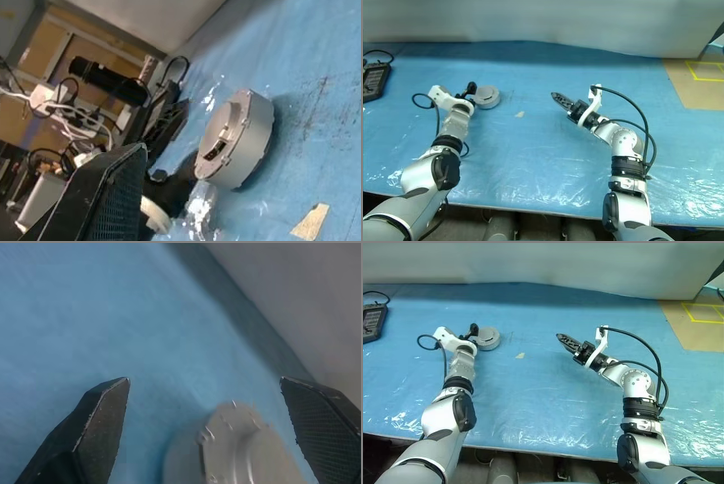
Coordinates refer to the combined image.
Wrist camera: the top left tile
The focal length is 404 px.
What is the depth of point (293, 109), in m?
0.319
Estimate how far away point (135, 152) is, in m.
0.099
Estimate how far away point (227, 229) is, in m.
0.329
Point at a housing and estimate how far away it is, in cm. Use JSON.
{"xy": [237, 138], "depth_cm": 32.7}
